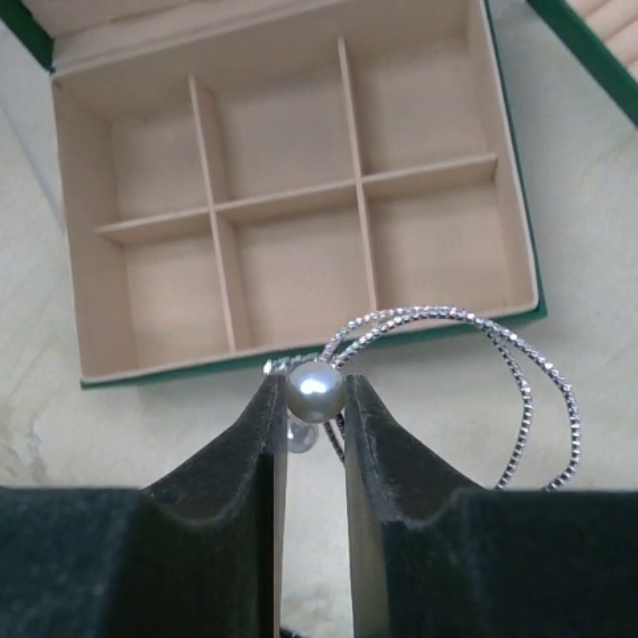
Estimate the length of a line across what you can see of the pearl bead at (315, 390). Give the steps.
Physical size ≈ 1.6 cm
Opposite edges: (315, 360), (315, 423)
Apparent size = 423 - 360 = 63 px
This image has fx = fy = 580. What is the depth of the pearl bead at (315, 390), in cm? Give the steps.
Distance from the camera = focal length · physical size / apparent size = 580 · 1.6 / 63 = 14.7 cm
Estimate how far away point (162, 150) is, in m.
0.35
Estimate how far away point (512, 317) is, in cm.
25.7
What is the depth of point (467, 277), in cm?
31.3
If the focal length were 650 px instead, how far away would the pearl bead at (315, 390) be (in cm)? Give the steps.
Distance from the camera = focal length · physical size / apparent size = 650 · 1.6 / 63 = 16.5 cm
